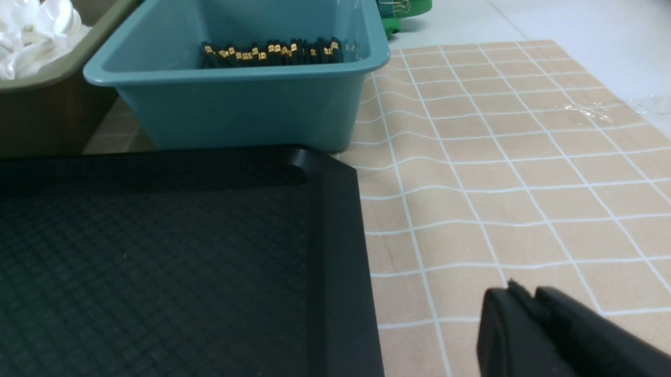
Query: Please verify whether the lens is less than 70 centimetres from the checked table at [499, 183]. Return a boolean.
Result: True
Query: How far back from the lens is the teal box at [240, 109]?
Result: 37.6 centimetres
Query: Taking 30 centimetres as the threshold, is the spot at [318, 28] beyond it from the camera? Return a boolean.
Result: True
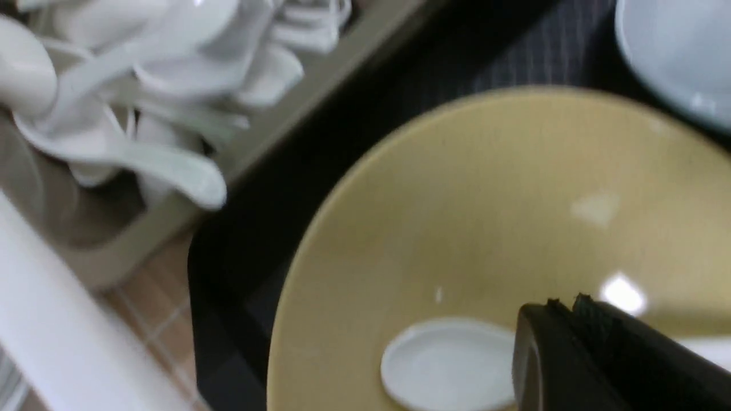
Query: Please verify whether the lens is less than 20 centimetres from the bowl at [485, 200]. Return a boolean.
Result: False
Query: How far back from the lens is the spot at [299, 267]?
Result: 20.6 centimetres
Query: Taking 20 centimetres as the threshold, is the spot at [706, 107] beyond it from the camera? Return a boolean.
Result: True
